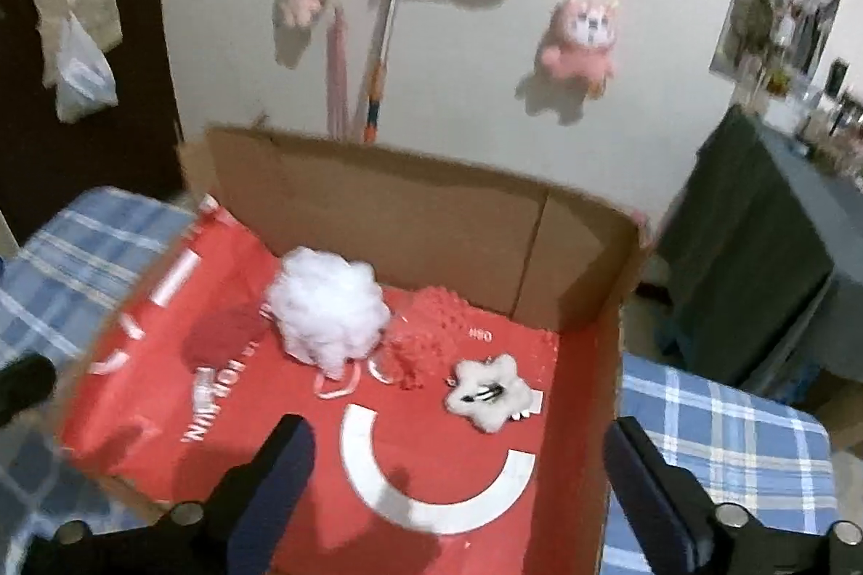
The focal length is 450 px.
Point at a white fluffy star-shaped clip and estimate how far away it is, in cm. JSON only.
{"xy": [489, 392], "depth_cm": 32.6}
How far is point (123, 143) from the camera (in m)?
1.18
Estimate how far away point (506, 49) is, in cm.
103.0
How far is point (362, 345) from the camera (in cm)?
32.0
